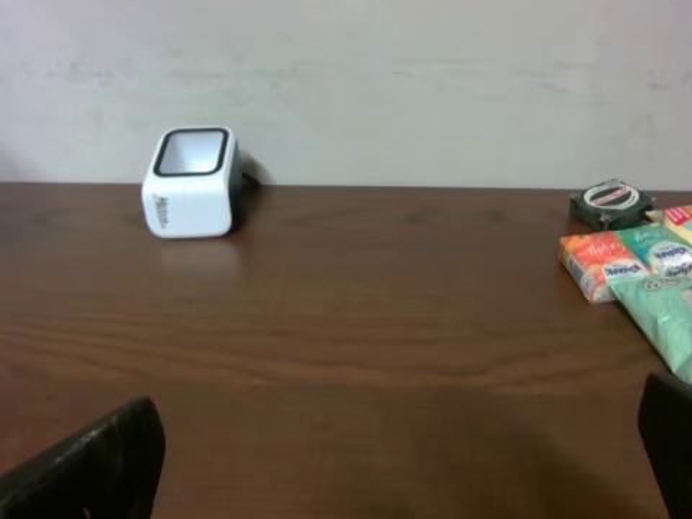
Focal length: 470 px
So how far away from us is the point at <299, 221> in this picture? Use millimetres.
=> 541 mm
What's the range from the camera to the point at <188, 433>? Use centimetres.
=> 30.1 cm
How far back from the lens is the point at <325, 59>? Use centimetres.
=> 53.4 cm
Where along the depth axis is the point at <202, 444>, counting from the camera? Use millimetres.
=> 293 mm
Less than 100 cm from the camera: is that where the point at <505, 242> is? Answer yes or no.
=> yes
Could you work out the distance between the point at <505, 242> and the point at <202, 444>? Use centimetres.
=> 33.9 cm
